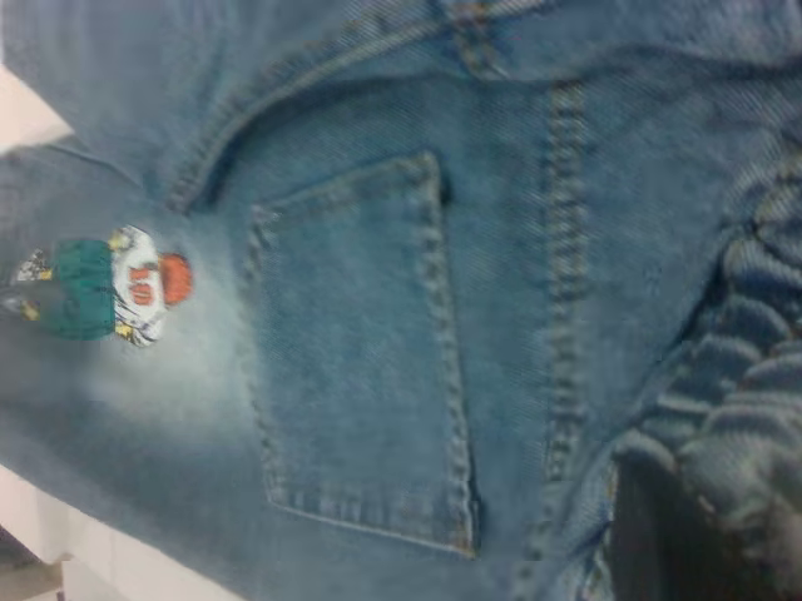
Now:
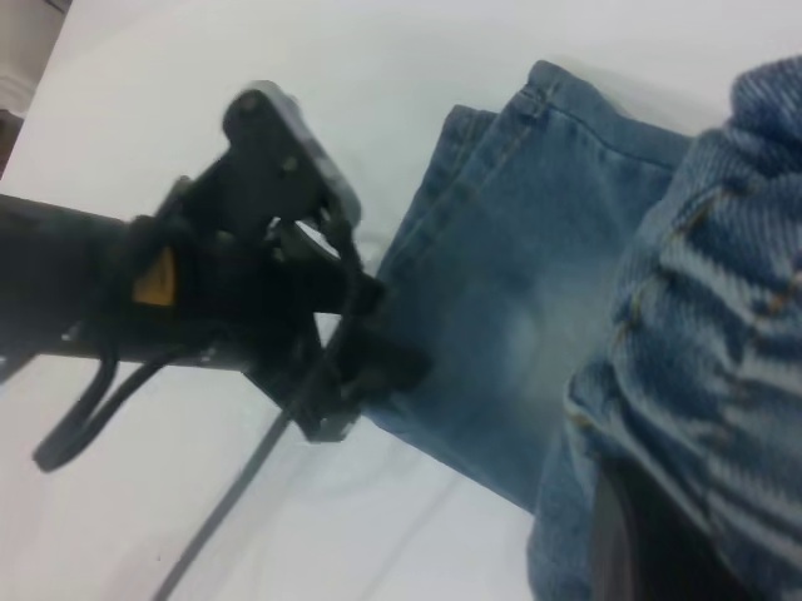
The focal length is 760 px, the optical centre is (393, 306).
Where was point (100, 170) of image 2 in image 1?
out of view
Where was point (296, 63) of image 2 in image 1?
out of view
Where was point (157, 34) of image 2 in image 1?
out of view
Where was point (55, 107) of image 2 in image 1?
out of view
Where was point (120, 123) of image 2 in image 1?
out of view
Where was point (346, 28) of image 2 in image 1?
out of view
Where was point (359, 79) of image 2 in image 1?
out of view
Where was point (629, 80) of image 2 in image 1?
out of view
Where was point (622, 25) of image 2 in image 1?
out of view
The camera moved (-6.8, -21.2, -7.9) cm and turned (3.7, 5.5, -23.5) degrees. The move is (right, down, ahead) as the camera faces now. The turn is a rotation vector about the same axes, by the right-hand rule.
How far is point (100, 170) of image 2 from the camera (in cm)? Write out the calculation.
Same point in image 1: out of view, so can't triangulate
Estimated depth ≈ 72.5 cm
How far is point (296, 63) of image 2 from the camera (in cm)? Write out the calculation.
Same point in image 1: out of view, so can't triangulate
Estimated depth ≈ 58.0 cm
